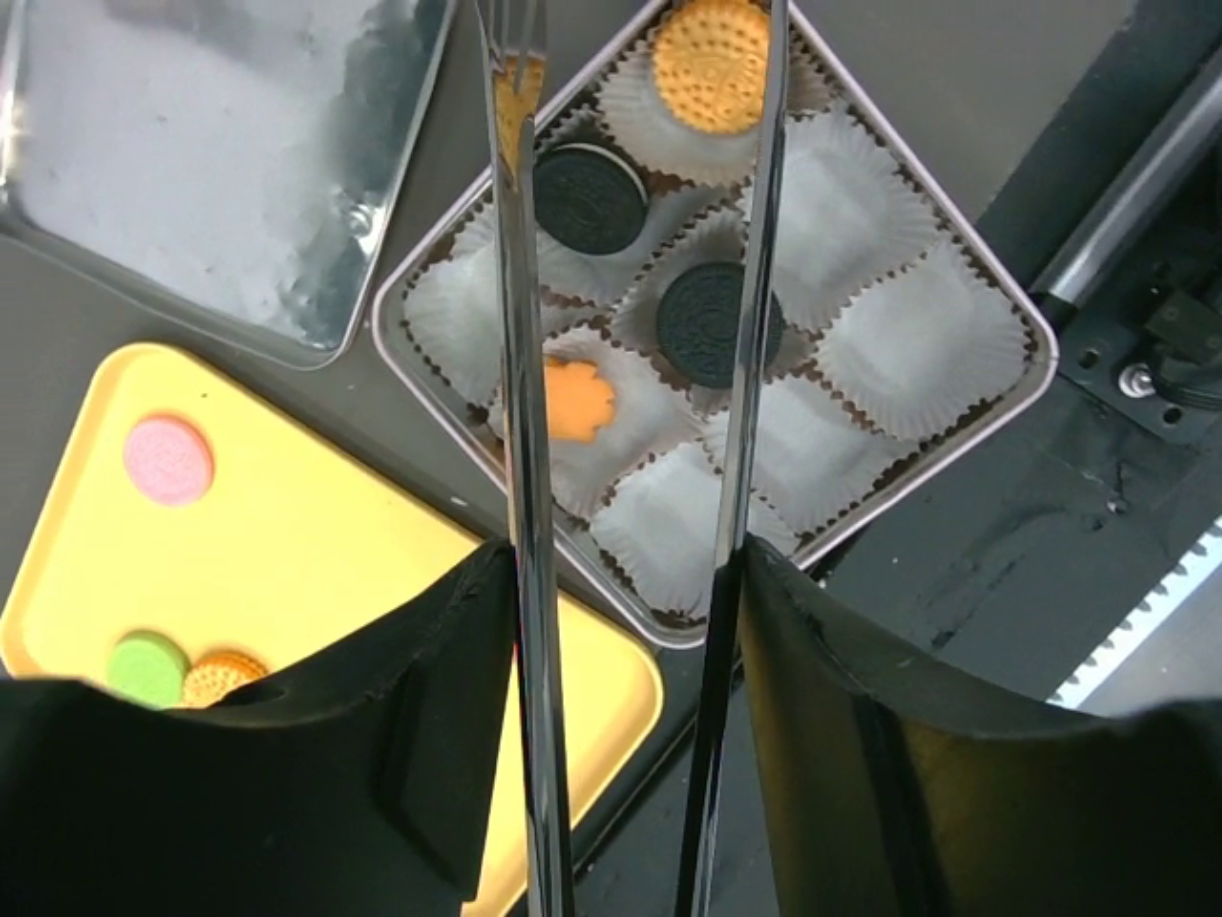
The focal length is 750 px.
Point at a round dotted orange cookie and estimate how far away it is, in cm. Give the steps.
Pixel: (711, 48)
Edges: (653, 66), (766, 66)
Size in pixels = 766 - 653 = 113 px
Actual size ≈ 3.9 cm
Depth = focal length * actual size / size in pixels = 750 * 3.9 / 113 = 25.9 cm
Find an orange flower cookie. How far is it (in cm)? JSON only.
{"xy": [579, 396], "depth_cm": 30.3}
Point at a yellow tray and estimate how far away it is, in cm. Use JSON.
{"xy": [298, 549], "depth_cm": 36.3}
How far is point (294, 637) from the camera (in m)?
0.377
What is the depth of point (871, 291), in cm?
27.0
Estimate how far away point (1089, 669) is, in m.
0.327
